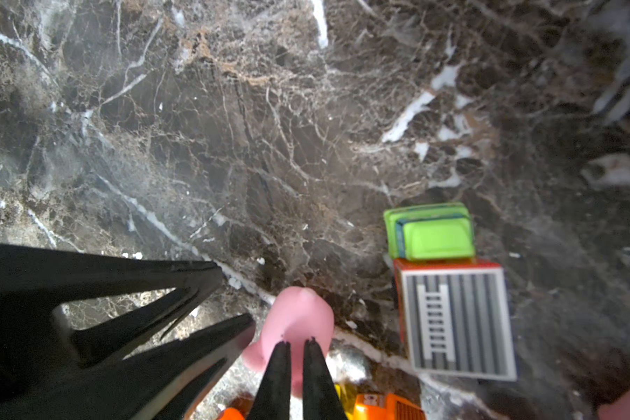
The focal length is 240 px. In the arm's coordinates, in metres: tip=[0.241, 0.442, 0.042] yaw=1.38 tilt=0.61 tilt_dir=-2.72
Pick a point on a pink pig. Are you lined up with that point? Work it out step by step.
Pink pig: pixel (300, 318)
Spot straight below the gripper: (294, 350)
Gap right in the image ~ 0.001 m
Gap up in the image ~ 0.010 m
Image right, in the arm's axes = (cos(yaw), sin(yaw)) = (cos(1.38), sin(1.38)) = (0.190, 0.982)
Image up, in the arm's axes = (-sin(yaw), cos(yaw)) = (-0.982, 0.190)
Move = gap right * image right + gap up * image up = 0.001 * (0.190, 0.982) + 0.010 * (-0.982, 0.190) = (-0.010, 0.003) m
Goal = tip + move = (0.241, 0.442) + (-0.010, 0.003) = (0.231, 0.445) m
Distance to move = sqrt((-0.010)**2 + 0.003**2) = 0.010 m
Lined up (within 0.02 m)? 0.010 < 0.02, so yes
